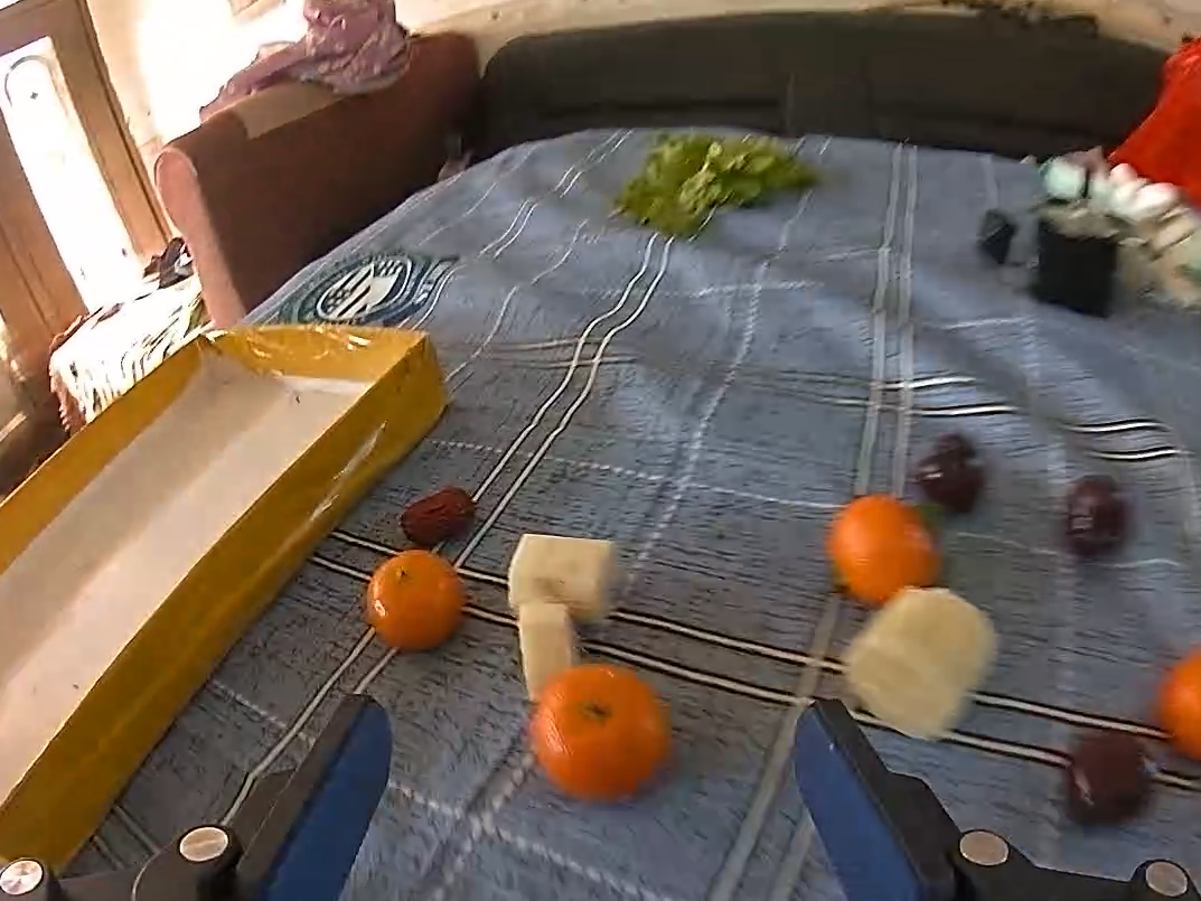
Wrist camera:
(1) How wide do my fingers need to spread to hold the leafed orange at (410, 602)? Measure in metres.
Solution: approximately 0.034 metres
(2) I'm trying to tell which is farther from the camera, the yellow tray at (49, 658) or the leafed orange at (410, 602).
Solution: the yellow tray
